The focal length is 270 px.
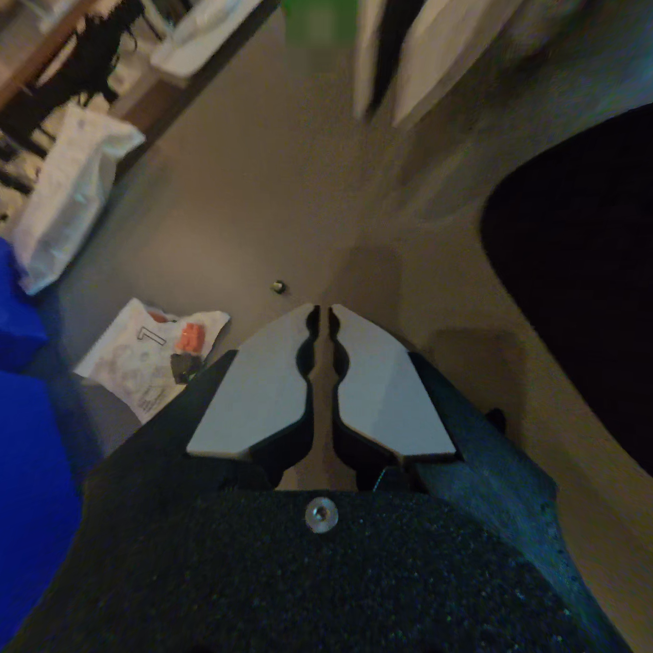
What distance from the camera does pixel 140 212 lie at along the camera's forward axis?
0.31 metres

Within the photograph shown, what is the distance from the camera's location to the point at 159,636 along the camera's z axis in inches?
1.44

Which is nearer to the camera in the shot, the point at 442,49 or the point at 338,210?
the point at 442,49

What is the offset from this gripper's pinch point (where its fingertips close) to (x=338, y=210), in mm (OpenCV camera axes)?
(11, -80, 65)

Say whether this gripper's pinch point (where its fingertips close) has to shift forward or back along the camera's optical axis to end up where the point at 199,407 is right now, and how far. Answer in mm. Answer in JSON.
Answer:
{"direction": "back", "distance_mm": 70}

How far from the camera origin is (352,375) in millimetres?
85

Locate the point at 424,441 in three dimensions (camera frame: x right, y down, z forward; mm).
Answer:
(24, 28, 66)

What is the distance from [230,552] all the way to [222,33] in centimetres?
55.8

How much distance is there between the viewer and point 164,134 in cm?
34.7

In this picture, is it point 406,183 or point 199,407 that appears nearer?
point 199,407

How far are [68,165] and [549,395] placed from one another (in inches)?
21.38

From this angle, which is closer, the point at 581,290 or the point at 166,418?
the point at 166,418

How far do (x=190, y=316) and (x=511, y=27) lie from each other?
0.23 metres

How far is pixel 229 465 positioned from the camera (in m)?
0.06

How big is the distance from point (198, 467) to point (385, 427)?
44 mm

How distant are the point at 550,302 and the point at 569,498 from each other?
0.08 m

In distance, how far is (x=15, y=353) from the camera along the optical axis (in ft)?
0.87

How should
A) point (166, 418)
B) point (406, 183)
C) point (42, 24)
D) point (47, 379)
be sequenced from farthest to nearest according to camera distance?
point (42, 24) → point (47, 379) → point (406, 183) → point (166, 418)

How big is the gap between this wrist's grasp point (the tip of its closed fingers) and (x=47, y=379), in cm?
30.2

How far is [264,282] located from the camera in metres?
0.21

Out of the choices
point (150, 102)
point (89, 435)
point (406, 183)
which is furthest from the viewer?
point (150, 102)

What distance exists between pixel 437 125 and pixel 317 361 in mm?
193

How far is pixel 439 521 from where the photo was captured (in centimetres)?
4.9

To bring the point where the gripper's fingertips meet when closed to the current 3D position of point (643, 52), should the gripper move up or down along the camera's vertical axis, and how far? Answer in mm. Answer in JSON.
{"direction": "up", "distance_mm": 155}

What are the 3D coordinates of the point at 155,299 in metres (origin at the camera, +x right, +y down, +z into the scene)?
(-0.156, -0.025, 0.250)

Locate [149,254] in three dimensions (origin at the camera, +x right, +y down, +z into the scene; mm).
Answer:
(-178, -72, 276)

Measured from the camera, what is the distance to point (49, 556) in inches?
6.39
